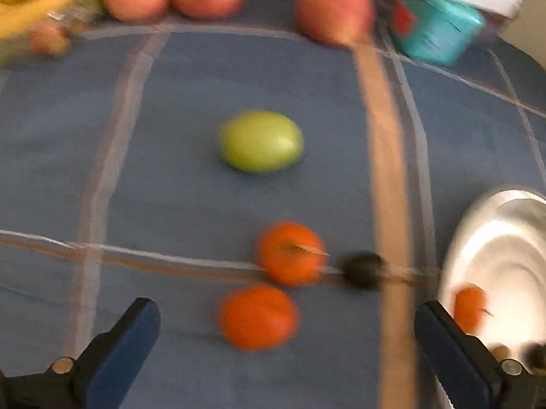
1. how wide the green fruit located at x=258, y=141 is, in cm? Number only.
5.4
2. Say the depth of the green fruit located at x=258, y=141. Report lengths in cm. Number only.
18.4
